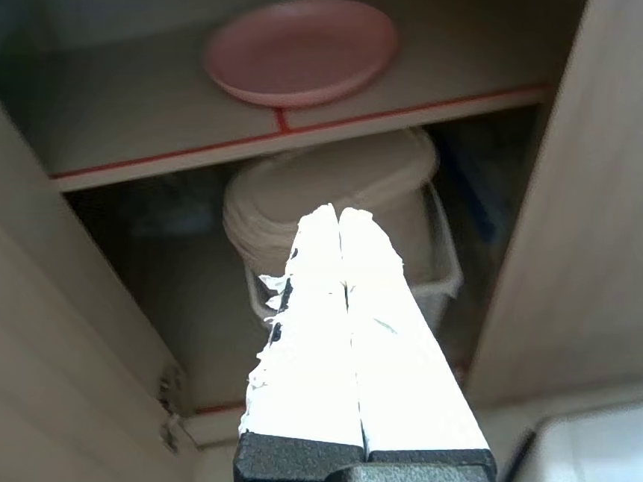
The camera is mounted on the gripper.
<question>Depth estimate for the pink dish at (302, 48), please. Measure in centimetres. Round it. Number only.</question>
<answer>53</answer>
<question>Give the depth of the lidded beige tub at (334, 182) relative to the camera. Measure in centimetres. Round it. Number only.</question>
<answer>53</answer>
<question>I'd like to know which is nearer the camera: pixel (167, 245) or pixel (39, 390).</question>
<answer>pixel (39, 390)</answer>
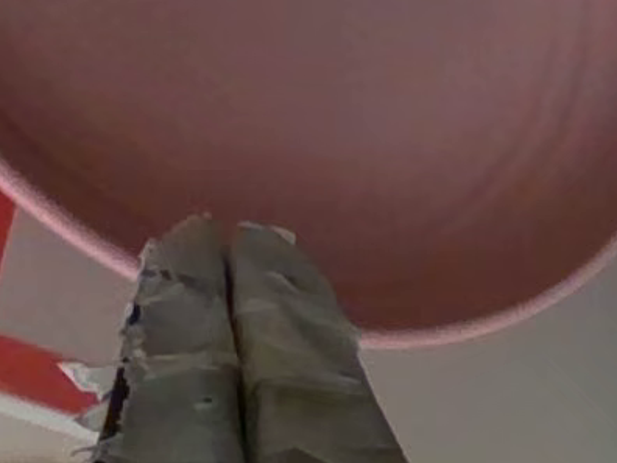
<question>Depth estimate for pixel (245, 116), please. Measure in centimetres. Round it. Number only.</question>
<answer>19</answer>
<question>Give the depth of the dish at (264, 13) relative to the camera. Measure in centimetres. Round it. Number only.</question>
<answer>20</answer>
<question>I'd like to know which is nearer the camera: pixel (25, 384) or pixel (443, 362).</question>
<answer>pixel (25, 384)</answer>
